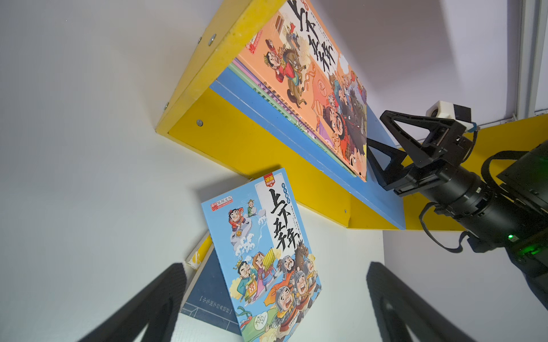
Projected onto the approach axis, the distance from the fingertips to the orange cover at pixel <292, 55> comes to 6.4 inches.
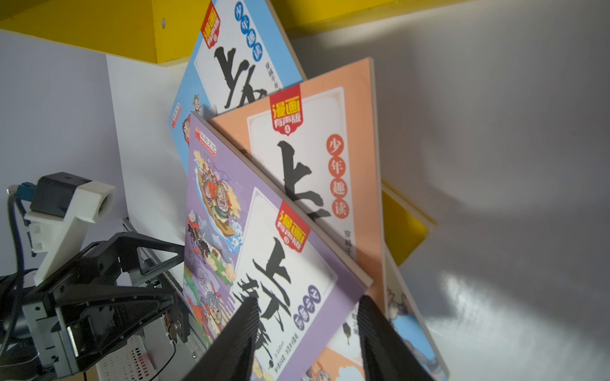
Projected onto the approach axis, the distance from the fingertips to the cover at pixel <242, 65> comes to 3.6 inches.
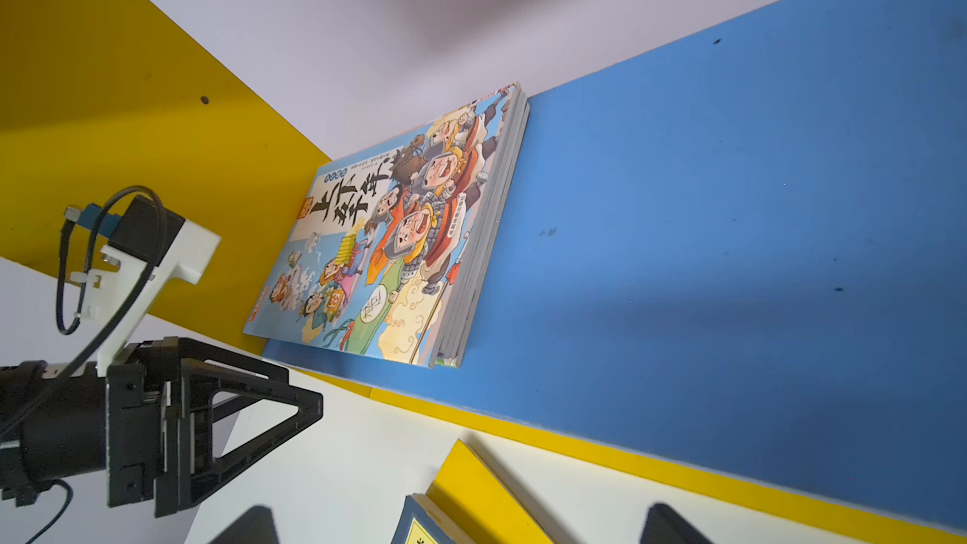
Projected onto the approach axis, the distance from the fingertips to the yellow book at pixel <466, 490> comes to 6.5 inches.
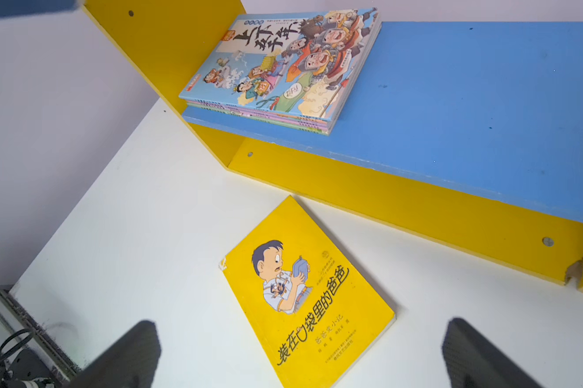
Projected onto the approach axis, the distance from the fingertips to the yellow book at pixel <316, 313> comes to 7.5 inches.
